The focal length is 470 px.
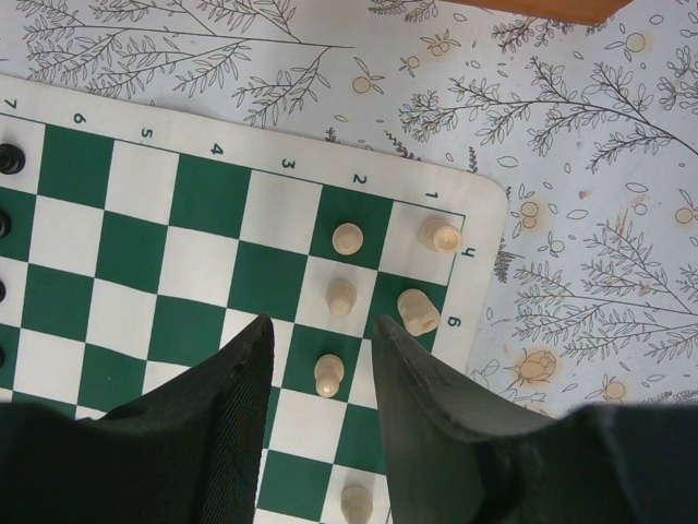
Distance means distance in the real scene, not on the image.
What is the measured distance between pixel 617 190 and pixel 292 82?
0.17 meters

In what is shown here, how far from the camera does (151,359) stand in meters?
0.25

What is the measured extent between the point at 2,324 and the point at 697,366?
14.75 inches

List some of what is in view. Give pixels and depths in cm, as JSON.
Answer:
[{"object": "board", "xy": [137, 250], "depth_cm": 24.2}, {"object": "cream pawn", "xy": [328, 374], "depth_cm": 23.7}]

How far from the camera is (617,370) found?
0.26 metres

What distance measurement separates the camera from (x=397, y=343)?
0.11m

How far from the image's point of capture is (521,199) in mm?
243

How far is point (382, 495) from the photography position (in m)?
0.26

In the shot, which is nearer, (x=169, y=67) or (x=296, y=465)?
(x=169, y=67)

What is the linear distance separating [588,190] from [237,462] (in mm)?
224

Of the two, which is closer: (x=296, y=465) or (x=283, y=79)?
(x=283, y=79)

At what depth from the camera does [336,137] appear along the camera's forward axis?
0.782 ft

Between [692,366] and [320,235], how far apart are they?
209 mm

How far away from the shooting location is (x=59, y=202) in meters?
0.24

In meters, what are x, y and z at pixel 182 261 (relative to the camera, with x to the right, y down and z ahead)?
(-0.087, 0.000, 0.243)

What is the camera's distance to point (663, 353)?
25.5 centimetres

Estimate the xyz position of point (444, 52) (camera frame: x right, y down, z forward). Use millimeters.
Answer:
(47, -102, 234)
